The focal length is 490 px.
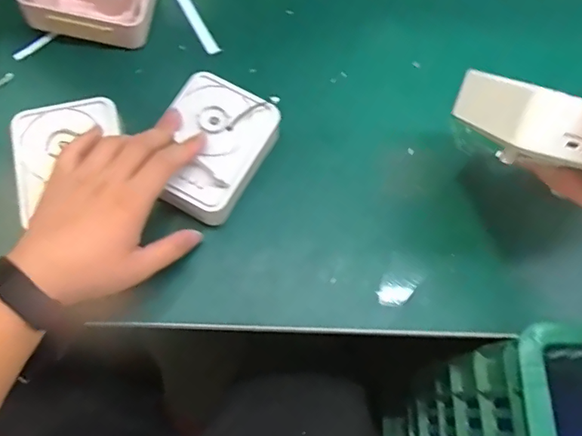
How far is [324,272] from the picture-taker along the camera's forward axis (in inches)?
18.48

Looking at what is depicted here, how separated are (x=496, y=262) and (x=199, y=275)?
28.7 centimetres

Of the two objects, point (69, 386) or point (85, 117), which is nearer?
point (85, 117)

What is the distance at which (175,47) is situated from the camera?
53.8cm

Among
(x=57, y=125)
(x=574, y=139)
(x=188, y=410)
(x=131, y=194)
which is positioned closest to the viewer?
(x=574, y=139)

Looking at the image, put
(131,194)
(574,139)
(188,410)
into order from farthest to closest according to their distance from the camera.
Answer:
(188,410) > (131,194) > (574,139)

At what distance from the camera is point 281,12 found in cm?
56.4

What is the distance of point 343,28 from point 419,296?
1.015 ft

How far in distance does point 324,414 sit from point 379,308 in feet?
0.743

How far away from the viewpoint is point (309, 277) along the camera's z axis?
467mm

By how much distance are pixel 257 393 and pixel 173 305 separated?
0.708 feet

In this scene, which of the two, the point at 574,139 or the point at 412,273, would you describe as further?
the point at 412,273

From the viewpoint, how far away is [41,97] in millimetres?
522

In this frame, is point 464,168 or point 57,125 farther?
point 464,168

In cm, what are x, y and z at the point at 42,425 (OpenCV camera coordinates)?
(-27.4, 22.9, 51.9)

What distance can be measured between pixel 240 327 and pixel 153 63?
0.300m

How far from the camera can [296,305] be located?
46.0cm

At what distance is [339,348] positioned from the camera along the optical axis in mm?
616

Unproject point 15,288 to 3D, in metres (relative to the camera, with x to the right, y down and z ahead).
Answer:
(-0.198, 0.051, 0.340)

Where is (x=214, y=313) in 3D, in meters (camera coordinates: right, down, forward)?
(-0.072, 0.089, 0.450)

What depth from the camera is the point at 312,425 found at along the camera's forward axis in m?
0.617

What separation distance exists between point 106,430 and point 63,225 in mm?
293

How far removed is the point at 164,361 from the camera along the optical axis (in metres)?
0.584
